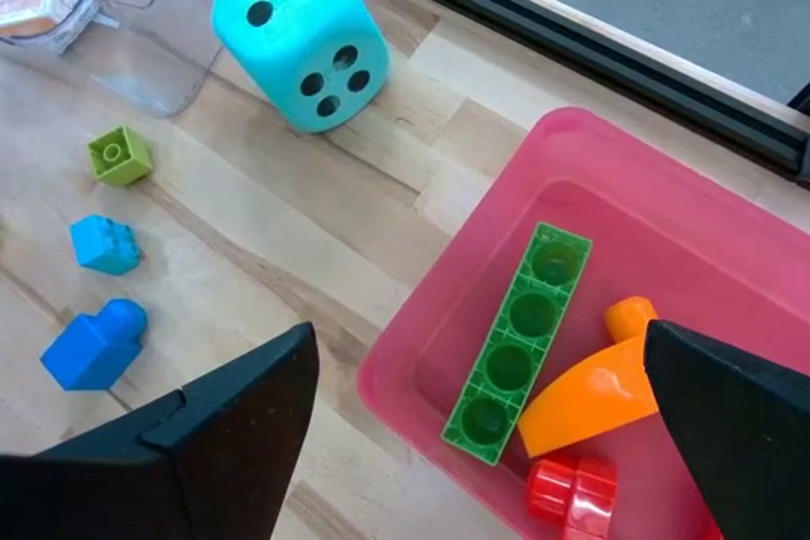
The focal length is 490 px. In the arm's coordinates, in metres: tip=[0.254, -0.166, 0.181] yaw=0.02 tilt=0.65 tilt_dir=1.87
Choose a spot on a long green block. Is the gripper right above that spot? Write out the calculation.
Long green block: pixel (516, 345)
Going straight down, the gripper lands at: (528, 377)
Error right in the picture ≈ -0.005 m
Error up in the picture ≈ 0.016 m
Picture right, in the arm's axes = (cos(yaw), sin(yaw)) = (cos(0.02), sin(0.02)) = (1.000, 0.020)
Picture up, in the arm's axes = (-sin(yaw), cos(yaw)) = (-0.020, 1.000)
Move = error right · picture right + error up · picture up = -0.005 · (1.000, 0.020) + 0.016 · (-0.020, 1.000) = (-0.005, 0.016) m
New position = tip + move = (0.254, -0.166) + (-0.005, 0.016) = (0.249, -0.150) m
Distance to move = √((-0.005)² + 0.016²) = 0.017 m
Lined up (within 0.02 m)? 0.017 < 0.02, so yes
